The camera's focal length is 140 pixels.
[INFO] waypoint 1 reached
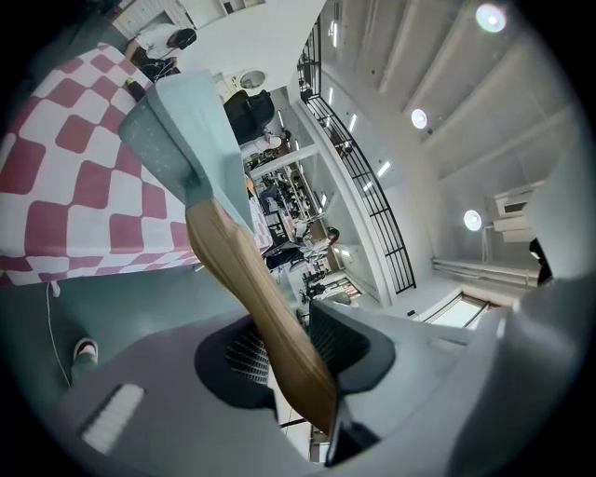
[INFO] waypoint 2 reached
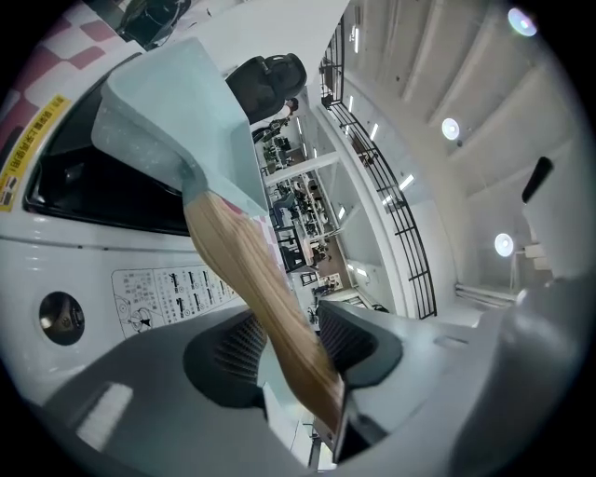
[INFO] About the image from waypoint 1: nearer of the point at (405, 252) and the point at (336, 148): point at (405, 252)
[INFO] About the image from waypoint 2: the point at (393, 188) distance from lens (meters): 3.59
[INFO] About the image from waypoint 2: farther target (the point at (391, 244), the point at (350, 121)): point at (350, 121)
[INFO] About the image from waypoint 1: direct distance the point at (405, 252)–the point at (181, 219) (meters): 5.04
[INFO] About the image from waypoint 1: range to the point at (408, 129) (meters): 3.71
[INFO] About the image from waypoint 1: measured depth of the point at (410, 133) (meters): 3.68
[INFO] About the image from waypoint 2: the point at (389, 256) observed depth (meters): 3.09
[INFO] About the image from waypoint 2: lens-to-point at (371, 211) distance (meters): 3.32
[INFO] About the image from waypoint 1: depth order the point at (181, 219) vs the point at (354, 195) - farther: point at (354, 195)
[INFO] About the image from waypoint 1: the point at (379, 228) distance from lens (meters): 3.84
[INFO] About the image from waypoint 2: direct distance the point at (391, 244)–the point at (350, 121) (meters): 4.44
